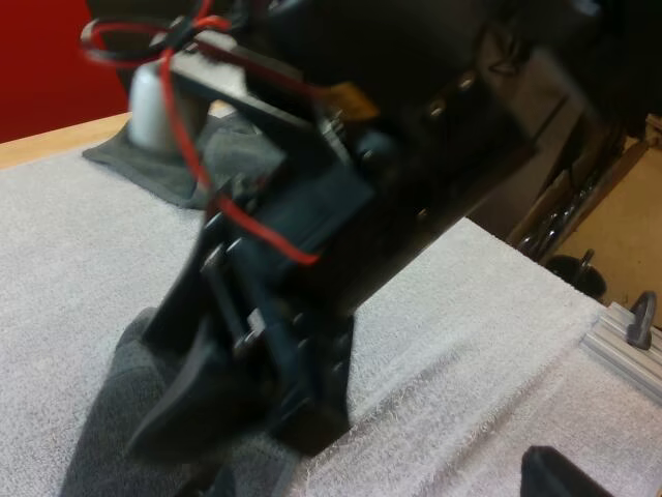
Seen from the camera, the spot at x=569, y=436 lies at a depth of 512 mm.
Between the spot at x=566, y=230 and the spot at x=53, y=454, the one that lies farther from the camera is the spot at x=566, y=230.
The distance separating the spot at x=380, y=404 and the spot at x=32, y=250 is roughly 323 mm.
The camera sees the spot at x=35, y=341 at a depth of 476 mm.
